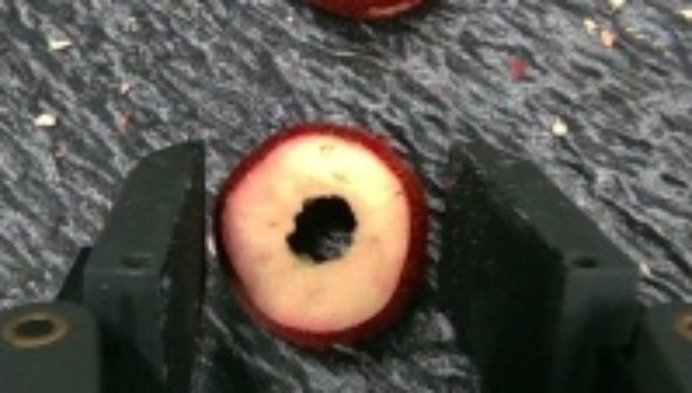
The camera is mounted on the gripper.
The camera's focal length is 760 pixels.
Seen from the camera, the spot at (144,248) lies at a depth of 0.072 metres.
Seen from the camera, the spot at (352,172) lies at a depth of 0.102 metres.
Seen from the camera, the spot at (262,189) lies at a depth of 0.103 metres.
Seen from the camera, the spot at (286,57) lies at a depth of 0.123 metres.
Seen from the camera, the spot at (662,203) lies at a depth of 0.114 metres.
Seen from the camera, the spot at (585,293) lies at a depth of 0.070 metres.
